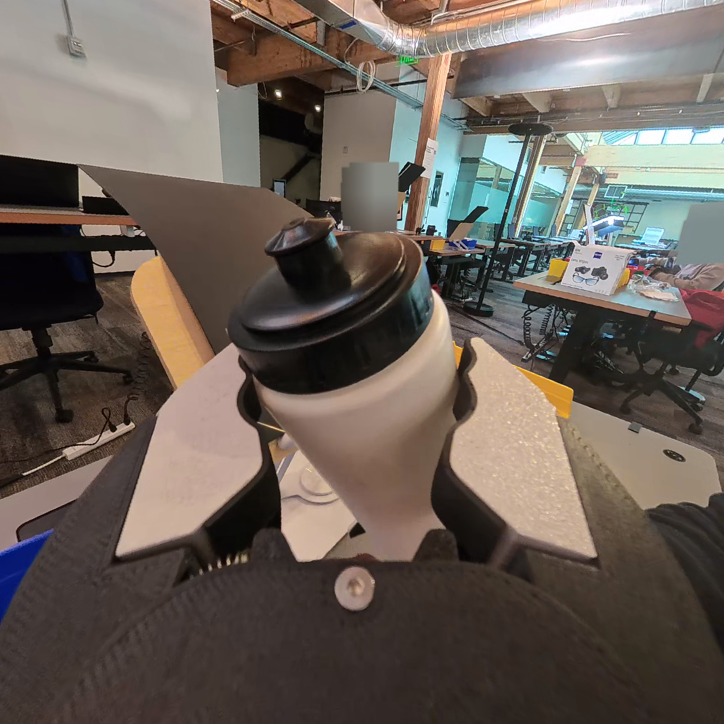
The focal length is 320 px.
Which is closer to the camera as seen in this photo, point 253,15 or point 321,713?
point 321,713

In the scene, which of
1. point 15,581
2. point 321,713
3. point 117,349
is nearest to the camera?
point 321,713

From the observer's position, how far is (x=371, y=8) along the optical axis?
3239mm

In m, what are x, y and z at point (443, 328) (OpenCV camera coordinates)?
(0.025, -0.010, 0.098)

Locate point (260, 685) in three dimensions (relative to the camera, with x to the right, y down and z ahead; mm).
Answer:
(-13, 40, 40)

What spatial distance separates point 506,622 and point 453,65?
6.014 meters

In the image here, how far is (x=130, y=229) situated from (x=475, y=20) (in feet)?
13.150

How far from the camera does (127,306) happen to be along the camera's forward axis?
299.9 cm

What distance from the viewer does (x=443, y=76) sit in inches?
157.23

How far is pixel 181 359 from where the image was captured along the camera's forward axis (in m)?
0.291

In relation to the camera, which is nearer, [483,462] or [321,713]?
[321,713]

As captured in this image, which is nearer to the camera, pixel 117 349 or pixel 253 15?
pixel 117 349

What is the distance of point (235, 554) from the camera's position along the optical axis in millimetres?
68

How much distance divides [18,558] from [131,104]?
4725 mm

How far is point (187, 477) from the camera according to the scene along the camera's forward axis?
69mm

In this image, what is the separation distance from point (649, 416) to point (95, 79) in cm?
555.8

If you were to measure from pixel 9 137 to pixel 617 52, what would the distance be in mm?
5637

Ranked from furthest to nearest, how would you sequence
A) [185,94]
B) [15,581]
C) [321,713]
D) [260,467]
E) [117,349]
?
1. [185,94]
2. [117,349]
3. [15,581]
4. [260,467]
5. [321,713]

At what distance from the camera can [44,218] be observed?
1.072 metres

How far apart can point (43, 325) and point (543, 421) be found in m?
2.076

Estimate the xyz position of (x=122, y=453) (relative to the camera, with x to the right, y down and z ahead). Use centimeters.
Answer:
(-5.6, 2.2, 7.5)

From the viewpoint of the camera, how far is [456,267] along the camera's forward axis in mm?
4330

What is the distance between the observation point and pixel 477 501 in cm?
6.5
